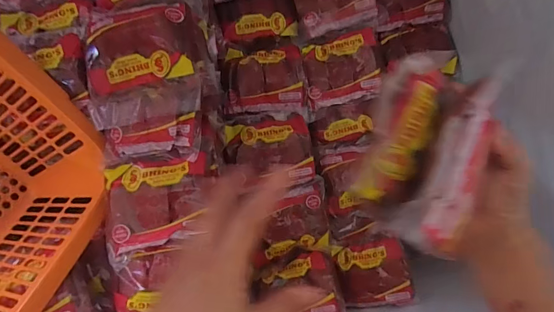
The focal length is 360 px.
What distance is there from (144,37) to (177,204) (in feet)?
0.656

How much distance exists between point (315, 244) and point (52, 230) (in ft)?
1.155

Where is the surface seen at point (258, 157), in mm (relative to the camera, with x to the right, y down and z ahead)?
(-27, 3, 523)

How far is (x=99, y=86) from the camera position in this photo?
16.96 inches

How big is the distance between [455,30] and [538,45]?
18.4 cm

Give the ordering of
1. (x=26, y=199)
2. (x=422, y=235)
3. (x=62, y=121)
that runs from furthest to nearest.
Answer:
(x=26, y=199) > (x=62, y=121) > (x=422, y=235)

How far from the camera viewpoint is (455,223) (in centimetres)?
24.0

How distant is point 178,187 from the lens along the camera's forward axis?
408 mm

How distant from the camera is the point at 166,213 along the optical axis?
41.3 cm

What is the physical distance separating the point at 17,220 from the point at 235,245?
0.424m

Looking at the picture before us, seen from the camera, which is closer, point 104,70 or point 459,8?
point 104,70

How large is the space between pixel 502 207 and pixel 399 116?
11.7cm

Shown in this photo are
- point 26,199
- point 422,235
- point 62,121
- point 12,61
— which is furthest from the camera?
point 26,199

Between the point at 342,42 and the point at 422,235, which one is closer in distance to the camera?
the point at 422,235

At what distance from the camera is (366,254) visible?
21.02 inches

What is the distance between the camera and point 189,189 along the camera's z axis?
41.1 cm

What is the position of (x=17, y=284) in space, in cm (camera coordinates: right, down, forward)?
(-29.1, 14.4, 40.3)

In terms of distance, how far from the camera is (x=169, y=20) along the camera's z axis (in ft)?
1.399

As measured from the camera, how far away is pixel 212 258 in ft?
0.797

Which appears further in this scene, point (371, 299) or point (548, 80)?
point (371, 299)

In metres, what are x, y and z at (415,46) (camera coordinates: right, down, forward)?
(0.230, -0.182, 0.599)

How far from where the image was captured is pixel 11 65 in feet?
1.323

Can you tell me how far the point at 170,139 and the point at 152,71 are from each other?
0.082 m
